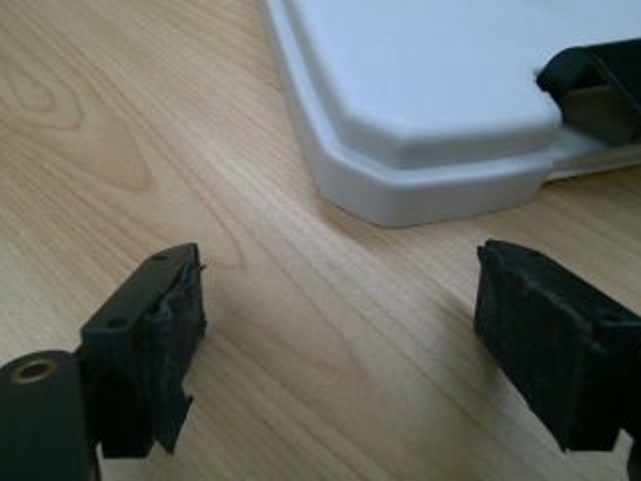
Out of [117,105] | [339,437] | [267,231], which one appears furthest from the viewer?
[117,105]

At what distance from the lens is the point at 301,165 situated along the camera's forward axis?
0.133m

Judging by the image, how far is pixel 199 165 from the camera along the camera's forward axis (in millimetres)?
132

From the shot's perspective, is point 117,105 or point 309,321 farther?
point 117,105

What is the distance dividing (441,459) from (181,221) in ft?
0.291

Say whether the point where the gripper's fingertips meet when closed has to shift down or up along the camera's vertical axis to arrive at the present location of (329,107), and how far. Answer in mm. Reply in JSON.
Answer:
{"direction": "up", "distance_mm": 42}

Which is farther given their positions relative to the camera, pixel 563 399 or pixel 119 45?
pixel 119 45

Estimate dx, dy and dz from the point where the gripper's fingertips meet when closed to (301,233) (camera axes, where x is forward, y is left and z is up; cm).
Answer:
(0.9, 1.0, 0.8)

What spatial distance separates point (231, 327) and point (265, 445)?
28mm

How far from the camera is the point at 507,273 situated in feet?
0.265

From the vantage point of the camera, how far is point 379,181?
0.359ft

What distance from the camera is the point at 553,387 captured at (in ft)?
0.227

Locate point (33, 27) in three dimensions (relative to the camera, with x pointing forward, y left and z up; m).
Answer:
(0.162, 0.111, 0.082)

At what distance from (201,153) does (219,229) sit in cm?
2.9

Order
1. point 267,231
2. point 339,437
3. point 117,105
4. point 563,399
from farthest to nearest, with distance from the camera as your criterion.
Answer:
point 117,105 → point 267,231 → point 339,437 → point 563,399

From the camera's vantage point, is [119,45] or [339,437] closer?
[339,437]

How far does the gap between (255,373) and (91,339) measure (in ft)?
0.161

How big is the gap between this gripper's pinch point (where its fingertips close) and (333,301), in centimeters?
0.9

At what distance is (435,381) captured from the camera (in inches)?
4.09

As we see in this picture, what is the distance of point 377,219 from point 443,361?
41 millimetres

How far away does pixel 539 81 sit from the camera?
112mm

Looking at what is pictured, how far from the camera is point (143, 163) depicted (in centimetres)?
13.1

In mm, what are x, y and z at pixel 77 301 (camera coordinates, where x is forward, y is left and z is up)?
(108, 62, -16)

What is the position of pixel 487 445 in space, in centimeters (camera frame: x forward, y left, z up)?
(9.8, -3.7, -4.6)

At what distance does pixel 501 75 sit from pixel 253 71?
0.084 metres

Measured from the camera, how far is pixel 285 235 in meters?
0.121

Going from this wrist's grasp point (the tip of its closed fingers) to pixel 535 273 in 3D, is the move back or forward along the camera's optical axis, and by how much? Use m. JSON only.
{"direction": "back", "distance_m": 0.036}
